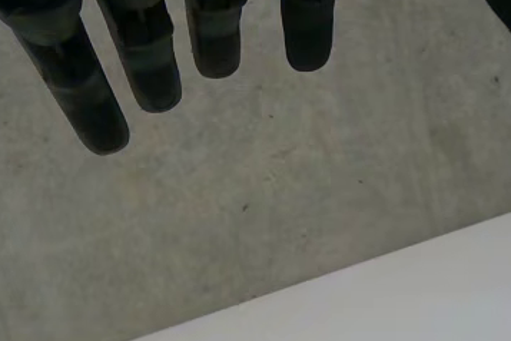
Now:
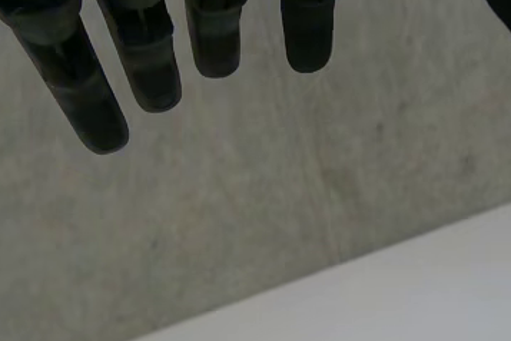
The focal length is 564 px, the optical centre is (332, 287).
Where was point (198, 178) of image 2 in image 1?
[295, 133]
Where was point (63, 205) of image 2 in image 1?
[150, 160]
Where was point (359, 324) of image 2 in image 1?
[490, 301]
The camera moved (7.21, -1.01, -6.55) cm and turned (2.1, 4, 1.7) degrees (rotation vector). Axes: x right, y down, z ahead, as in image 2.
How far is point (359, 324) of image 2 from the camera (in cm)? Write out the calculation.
In image 1: (490, 301)
Lens distortion: small
Corrected for the turn = (490, 301) rotated by (-2.1, -4, -1.7) degrees = (449, 317)
Disparity in x = 449 - 359 = 90 px
Pixels from centre = 449 - 332 = 117 px
Depth = (focal length * move right - pixels from centre * move ahead) / disparity = (564 * 7.21 - 117 * (-6.55)) / 90 = (4066.44 - (-766.35)) / 90 = 4832.79 / 90 = 53.7 cm
